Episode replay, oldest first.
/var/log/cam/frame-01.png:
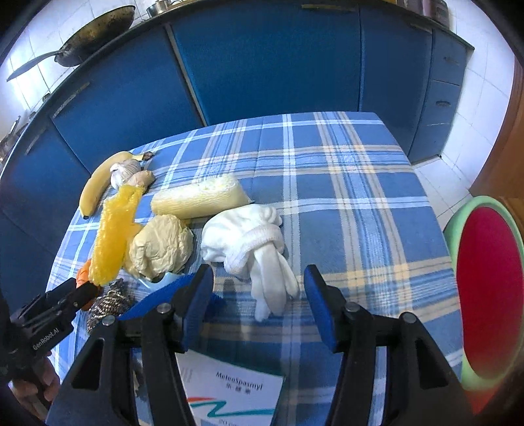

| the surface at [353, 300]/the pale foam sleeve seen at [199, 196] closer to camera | The surface at [353, 300] |
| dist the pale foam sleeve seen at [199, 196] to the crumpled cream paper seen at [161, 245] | 49 millimeters |
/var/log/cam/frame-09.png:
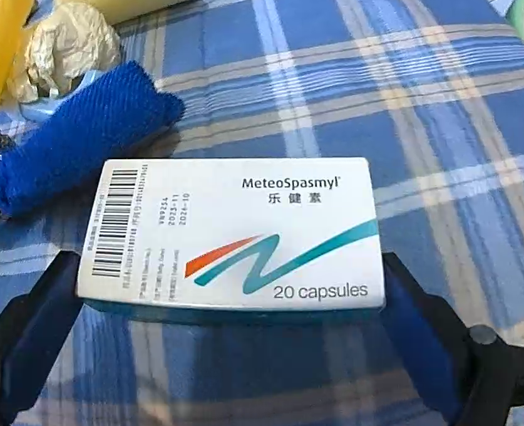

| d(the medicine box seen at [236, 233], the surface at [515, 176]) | 122 millimeters |
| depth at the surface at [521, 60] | 165 millimeters |
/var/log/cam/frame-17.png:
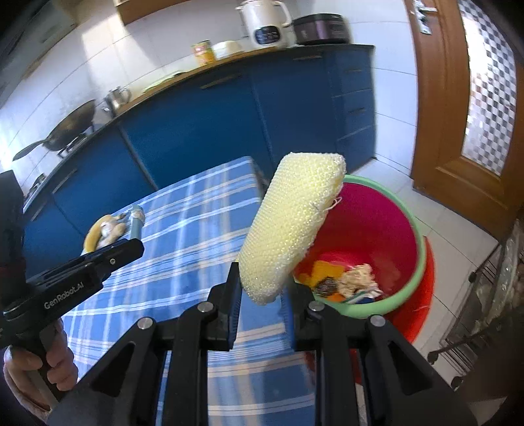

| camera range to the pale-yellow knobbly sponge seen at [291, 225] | 89 millimeters |
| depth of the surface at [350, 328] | 66 millimeters |
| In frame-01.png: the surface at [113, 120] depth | 353 millimeters |
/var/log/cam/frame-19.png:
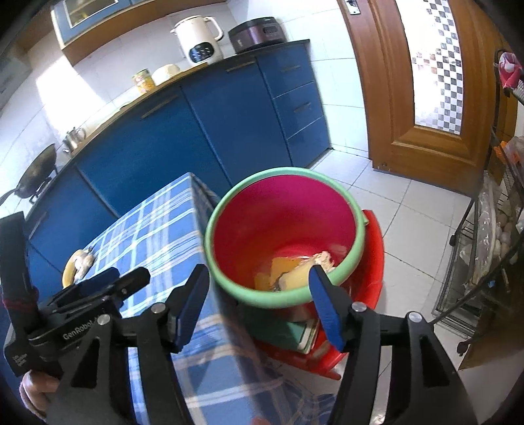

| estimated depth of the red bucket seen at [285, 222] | 447 millimeters |
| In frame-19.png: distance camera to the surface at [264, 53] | 712 millimeters |
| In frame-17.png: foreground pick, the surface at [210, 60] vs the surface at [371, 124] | The surface at [210, 60] |
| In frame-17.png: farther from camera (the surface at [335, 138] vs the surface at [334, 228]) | The surface at [335, 138] |
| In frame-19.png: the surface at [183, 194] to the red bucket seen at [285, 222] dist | 233 millimeters |
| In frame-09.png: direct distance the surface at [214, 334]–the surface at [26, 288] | 86 millimeters |
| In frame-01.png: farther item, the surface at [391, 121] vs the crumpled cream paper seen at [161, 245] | The surface at [391, 121] |
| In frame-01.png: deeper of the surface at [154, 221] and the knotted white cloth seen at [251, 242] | The surface at [154, 221] |
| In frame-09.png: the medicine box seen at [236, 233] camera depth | 111 millimeters |
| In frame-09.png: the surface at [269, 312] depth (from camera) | 103 millimeters |
